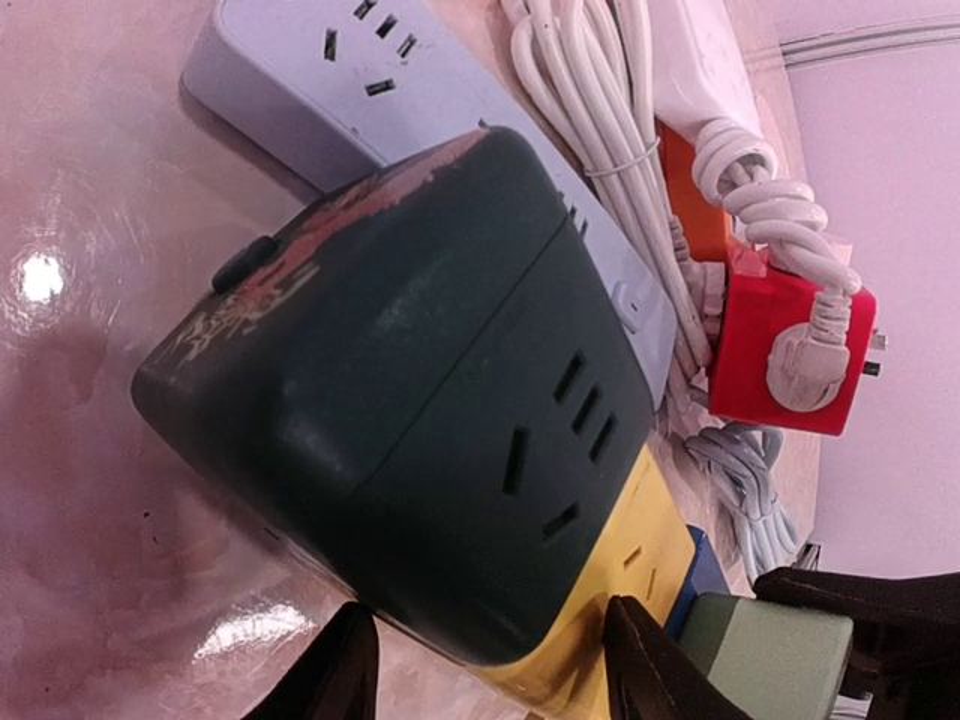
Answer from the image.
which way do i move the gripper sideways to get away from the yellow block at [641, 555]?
left
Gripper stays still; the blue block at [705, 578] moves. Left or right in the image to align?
left
